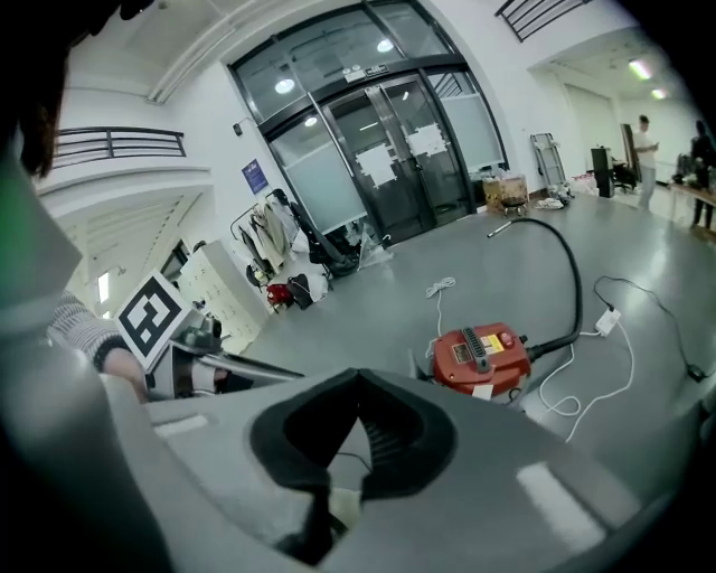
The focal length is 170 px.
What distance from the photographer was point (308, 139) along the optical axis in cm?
201.2

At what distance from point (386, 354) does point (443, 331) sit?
0.387 m

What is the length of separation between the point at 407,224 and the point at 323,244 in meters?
1.377

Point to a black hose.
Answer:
(577, 288)

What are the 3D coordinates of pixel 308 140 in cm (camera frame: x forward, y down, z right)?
(201.7, -219.9, -77.3)

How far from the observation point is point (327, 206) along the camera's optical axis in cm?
247.5

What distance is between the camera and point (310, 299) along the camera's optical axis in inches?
88.16

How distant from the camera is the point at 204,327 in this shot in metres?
0.139

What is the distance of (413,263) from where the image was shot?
74.53 inches

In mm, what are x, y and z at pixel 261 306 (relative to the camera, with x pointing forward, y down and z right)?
(2863, 364, -1822)

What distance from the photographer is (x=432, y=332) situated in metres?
1.004

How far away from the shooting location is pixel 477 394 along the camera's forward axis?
319 mm

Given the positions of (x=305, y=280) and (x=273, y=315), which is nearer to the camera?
(x=305, y=280)

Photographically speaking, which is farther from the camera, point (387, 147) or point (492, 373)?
point (387, 147)

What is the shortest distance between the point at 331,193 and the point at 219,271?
7.203ft

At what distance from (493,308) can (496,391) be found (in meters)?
0.782

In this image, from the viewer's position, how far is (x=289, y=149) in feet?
6.816

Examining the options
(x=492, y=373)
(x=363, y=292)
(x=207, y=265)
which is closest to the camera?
(x=492, y=373)
